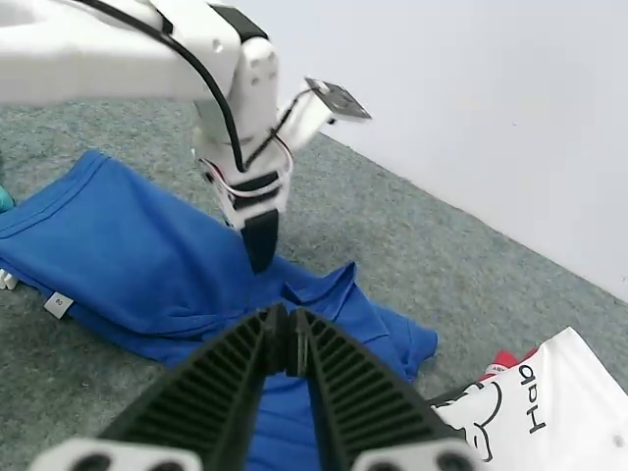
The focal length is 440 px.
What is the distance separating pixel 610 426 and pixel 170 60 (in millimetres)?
378

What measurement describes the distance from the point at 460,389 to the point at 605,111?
0.348 metres

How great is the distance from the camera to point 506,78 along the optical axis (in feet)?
1.651

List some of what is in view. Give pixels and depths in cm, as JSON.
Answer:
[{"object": "small white tag", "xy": [57, 304], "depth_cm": 30.6}]

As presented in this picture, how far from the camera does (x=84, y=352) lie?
0.297m

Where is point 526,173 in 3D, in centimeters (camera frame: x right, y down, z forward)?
(25.3, -7.8, 55.3)

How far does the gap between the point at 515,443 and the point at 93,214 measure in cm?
37.3

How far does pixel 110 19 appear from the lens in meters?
0.183

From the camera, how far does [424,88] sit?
0.542 metres

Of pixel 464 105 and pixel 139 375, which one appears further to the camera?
pixel 464 105

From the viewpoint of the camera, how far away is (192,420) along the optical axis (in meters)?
0.085

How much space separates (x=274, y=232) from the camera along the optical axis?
0.314 m

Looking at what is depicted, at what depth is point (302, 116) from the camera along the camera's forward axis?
28.5 cm

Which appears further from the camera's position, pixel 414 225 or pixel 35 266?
pixel 414 225

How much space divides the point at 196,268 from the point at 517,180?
0.411m

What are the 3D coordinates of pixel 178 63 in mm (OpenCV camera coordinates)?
(-64, -76, 195)

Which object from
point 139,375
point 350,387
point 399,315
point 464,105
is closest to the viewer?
point 350,387

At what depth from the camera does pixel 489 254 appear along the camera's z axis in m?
0.552
